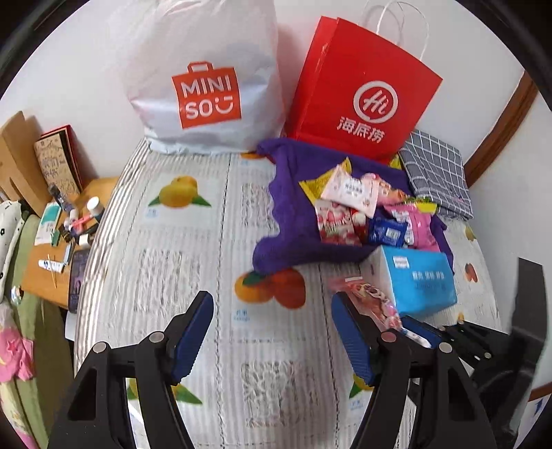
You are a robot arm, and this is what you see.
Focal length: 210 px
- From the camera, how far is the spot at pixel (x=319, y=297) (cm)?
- 24.7 cm
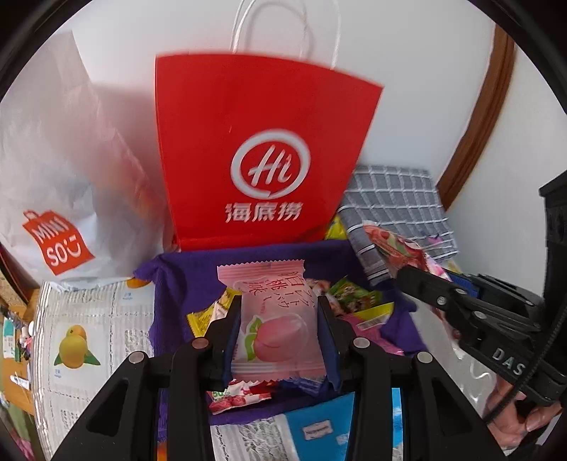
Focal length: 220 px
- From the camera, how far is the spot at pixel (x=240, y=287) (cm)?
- 11.3 cm
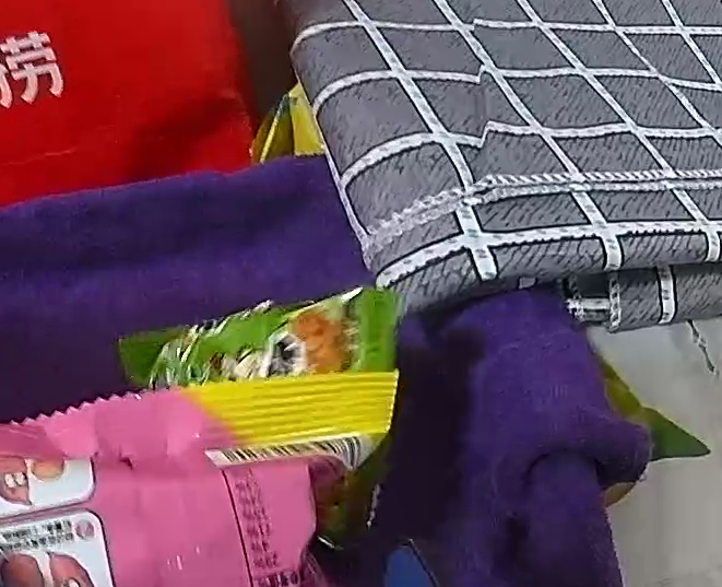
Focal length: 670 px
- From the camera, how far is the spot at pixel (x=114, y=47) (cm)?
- 22.3 cm
